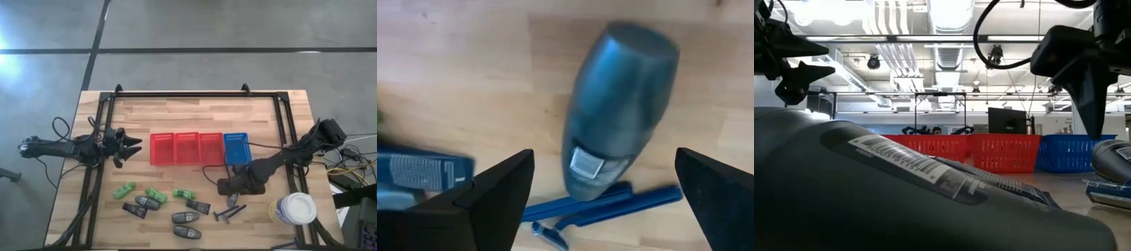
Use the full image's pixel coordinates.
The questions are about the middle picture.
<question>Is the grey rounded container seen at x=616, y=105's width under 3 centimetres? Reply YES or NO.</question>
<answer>NO</answer>
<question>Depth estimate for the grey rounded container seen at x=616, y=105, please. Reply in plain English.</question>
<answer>Somewhere near 10.1 centimetres.</answer>
